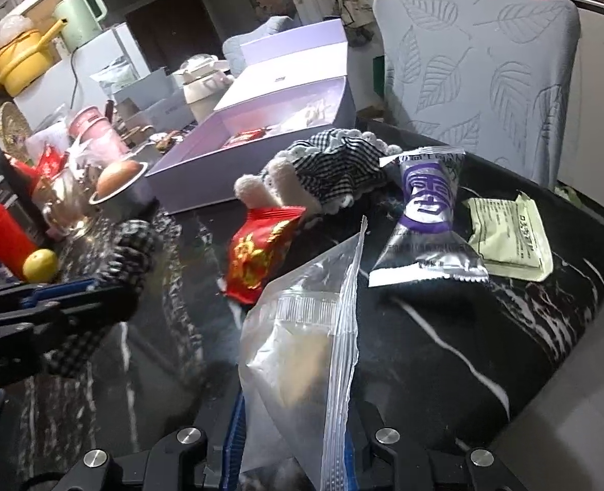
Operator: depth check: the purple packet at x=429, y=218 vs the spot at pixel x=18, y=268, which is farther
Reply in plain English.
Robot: The spot at pixel x=18, y=268 is further away.
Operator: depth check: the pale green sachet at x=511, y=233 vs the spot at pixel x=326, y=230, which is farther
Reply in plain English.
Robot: The spot at pixel x=326, y=230 is further away.
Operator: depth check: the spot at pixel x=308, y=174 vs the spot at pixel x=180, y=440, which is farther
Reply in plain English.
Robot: The spot at pixel x=308, y=174 is further away.
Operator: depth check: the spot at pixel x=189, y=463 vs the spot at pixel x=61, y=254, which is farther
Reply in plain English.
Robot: The spot at pixel x=61, y=254 is further away.
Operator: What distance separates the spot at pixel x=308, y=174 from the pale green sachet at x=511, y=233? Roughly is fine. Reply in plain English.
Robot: Best guess: 145 mm.
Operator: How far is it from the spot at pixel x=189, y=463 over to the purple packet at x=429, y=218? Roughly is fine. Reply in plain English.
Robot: 155 mm
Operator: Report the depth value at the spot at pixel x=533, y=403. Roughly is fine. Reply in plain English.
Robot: 108 mm from the camera.
